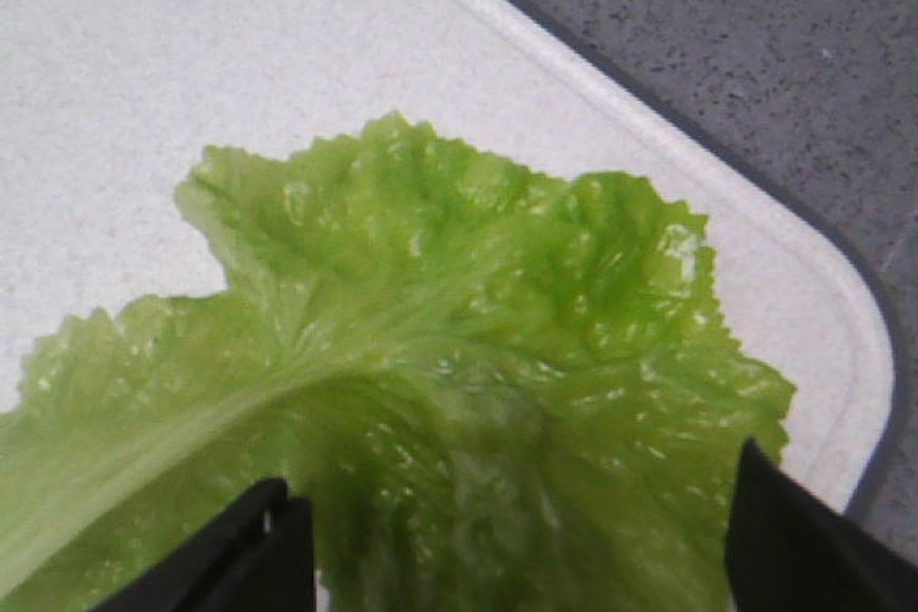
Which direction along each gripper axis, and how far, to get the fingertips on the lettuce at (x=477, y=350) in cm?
left by 0.8 cm; up by 1.3 cm; forward by 3.7 cm
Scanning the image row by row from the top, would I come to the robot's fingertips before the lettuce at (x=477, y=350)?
no
